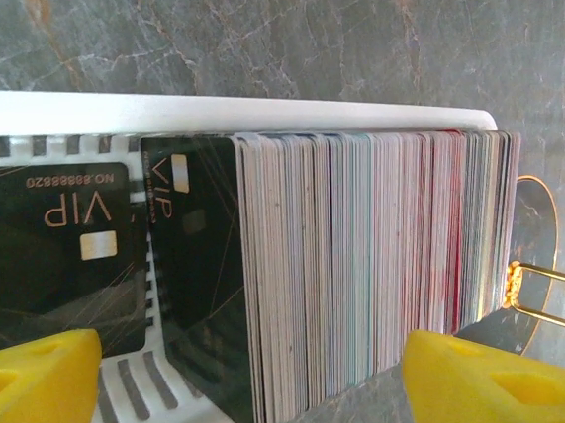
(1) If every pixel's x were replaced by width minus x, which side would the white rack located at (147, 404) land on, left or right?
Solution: right
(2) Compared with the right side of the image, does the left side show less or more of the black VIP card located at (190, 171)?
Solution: more
